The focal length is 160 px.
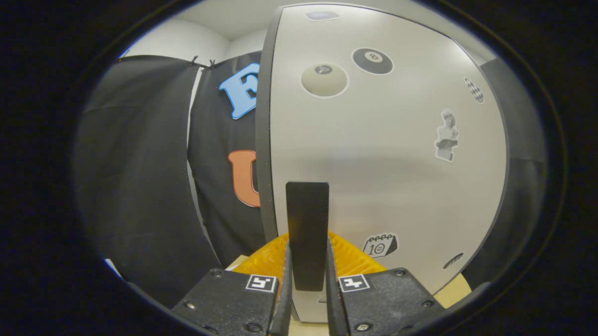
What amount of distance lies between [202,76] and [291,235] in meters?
1.25

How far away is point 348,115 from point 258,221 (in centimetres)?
72.3

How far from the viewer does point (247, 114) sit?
0.73 metres

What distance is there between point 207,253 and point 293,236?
101.2cm

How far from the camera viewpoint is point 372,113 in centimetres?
13.7

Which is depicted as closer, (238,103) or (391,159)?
(391,159)

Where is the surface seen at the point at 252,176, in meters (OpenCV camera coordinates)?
(-0.216, 0.043, 0.718)

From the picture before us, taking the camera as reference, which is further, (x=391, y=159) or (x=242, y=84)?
(x=242, y=84)

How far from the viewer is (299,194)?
0.11 m

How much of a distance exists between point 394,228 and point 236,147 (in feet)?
2.45

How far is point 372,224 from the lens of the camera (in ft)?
0.48

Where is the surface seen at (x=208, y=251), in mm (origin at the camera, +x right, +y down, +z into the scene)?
(-578, 598, 744)

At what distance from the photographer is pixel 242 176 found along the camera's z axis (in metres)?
0.73

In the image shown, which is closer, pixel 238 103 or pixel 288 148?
pixel 288 148

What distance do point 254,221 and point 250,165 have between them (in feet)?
1.03

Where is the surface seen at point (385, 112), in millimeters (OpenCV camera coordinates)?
(86, -64, 134)

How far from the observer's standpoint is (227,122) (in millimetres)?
742

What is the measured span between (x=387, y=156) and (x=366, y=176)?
0.100ft

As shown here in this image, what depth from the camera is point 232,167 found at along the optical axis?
735 millimetres

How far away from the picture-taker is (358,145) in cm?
14.3

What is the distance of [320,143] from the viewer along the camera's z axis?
151 millimetres
